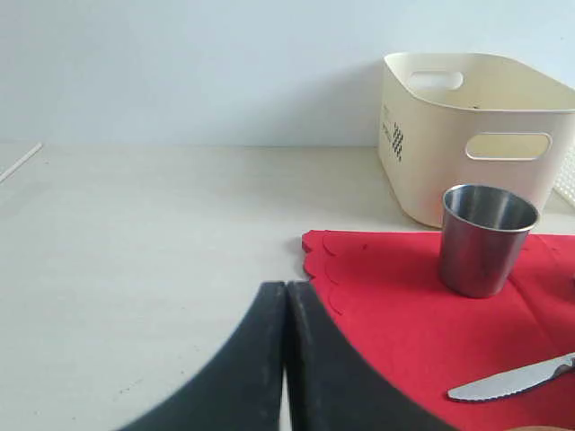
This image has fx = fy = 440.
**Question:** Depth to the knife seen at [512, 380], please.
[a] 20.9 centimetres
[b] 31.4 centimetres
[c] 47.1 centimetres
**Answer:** [b] 31.4 centimetres

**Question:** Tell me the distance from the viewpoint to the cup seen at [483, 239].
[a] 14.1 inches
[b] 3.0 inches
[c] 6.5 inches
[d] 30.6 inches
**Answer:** [a] 14.1 inches

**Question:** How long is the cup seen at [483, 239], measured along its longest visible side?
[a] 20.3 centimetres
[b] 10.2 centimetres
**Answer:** [b] 10.2 centimetres

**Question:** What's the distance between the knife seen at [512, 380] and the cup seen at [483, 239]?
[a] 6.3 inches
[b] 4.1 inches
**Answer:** [b] 4.1 inches

